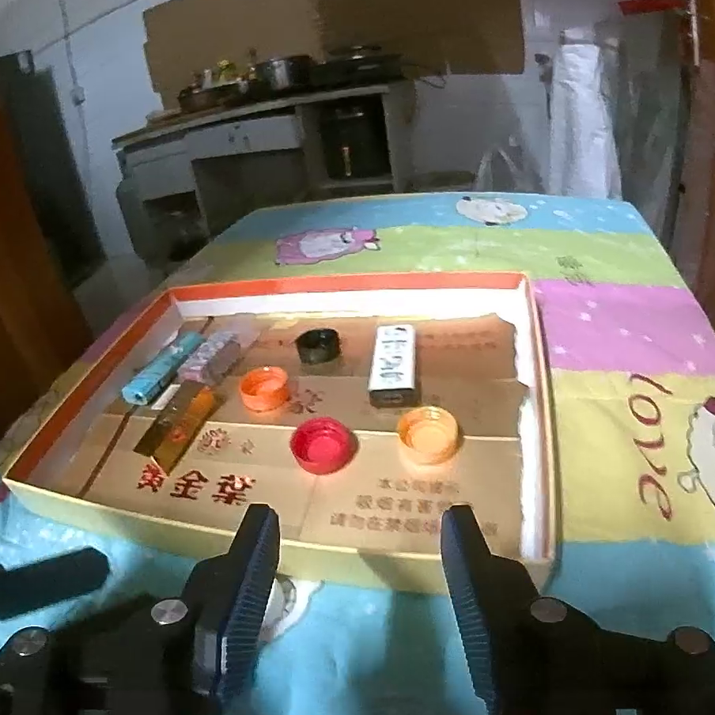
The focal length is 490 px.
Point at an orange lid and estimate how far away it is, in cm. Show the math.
Location: (427, 429)
Opposite edges: (400, 442), (458, 428)
Size in pixels = sqrt((458 - 400)**2 + (442 - 428)**2) = 60 px
Actual size ~ 3.0 cm
Distance = focal length * actual size / size in pixels = 490 * 3.0 / 60 = 24.5 cm
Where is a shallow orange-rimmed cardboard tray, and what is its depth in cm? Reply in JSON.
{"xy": [365, 521], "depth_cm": 22.3}
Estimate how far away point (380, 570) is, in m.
0.182
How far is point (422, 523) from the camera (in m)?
0.218
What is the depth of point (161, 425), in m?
0.268
